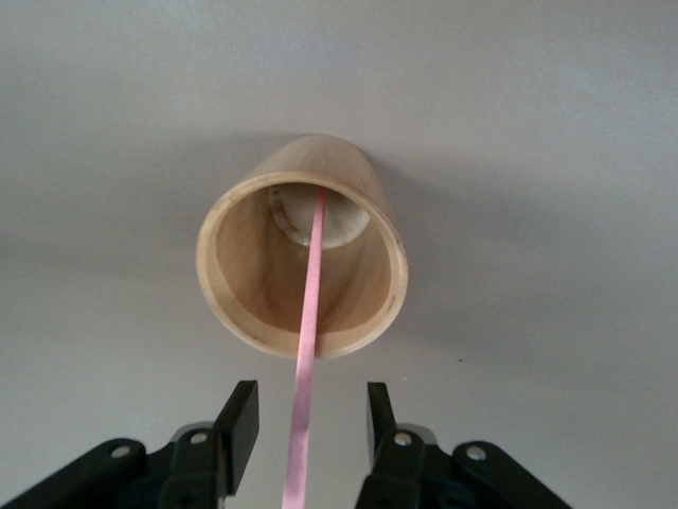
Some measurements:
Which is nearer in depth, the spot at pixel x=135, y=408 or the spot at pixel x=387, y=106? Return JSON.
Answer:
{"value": "spot at pixel x=387, y=106"}
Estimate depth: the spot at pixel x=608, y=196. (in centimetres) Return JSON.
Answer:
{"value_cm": 26.2}
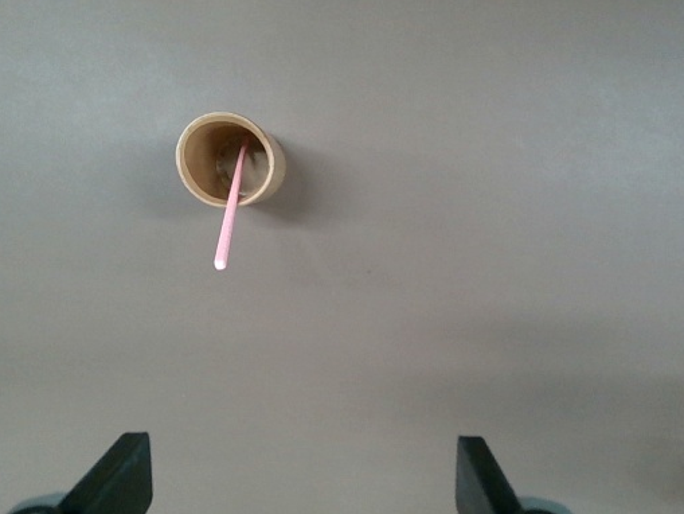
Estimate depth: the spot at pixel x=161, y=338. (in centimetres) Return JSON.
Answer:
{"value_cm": 58.3}
